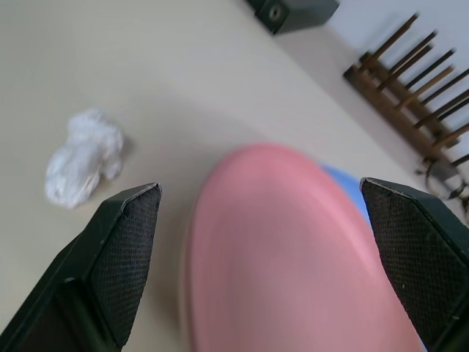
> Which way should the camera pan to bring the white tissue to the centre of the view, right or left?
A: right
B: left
B: left
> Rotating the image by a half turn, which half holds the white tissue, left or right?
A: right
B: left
A: right
